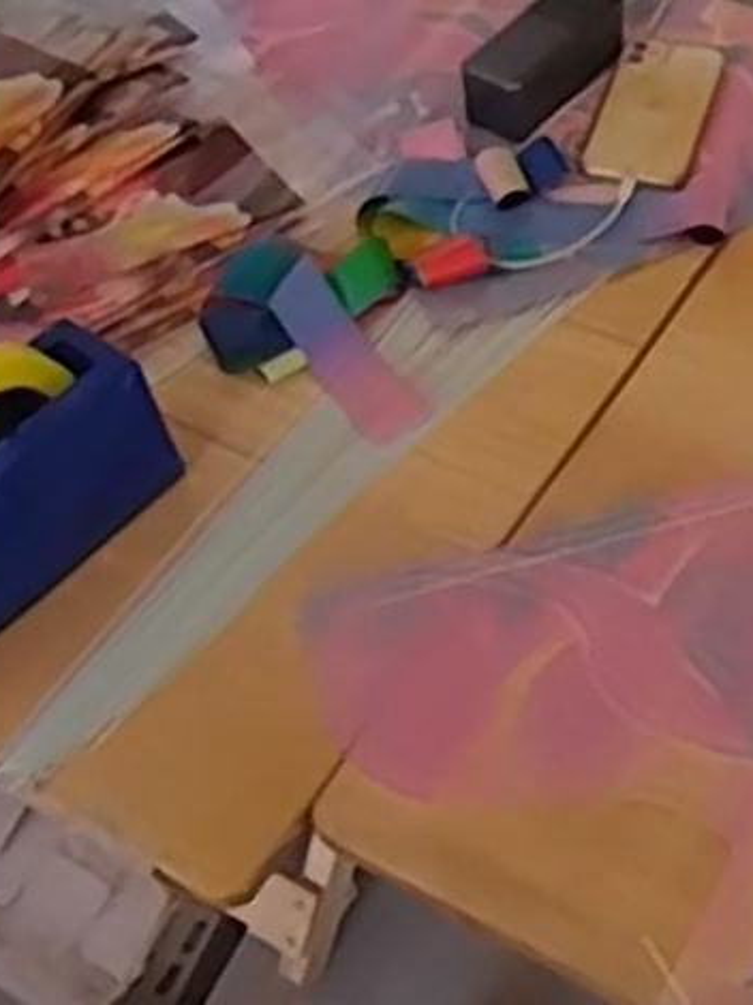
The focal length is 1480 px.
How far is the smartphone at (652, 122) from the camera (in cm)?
105.9
